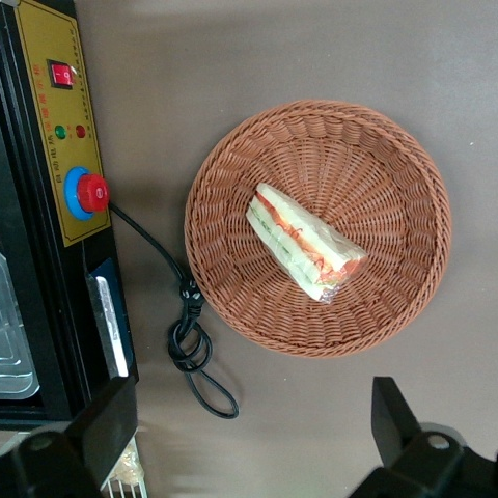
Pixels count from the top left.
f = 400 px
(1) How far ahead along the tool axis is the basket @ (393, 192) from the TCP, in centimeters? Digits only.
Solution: 32.2
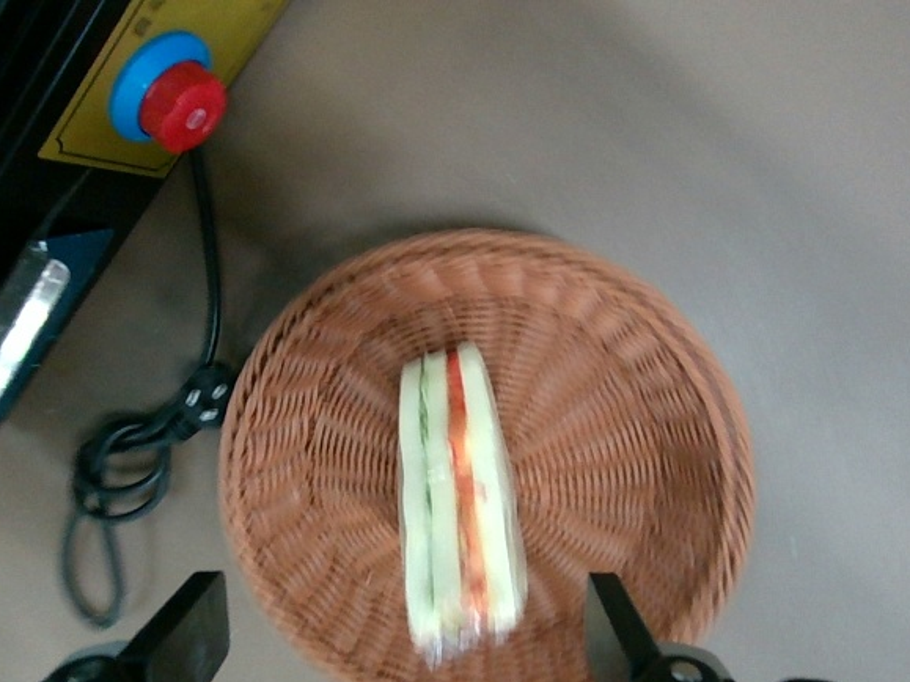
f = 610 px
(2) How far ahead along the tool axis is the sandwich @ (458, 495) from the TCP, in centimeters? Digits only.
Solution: 13.1
